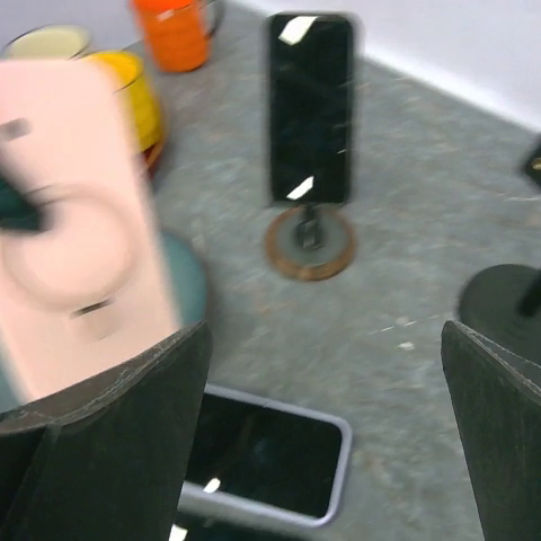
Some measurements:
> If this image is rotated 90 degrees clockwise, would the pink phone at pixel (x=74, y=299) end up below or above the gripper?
above
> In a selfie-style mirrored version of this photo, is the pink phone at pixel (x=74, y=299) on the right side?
yes
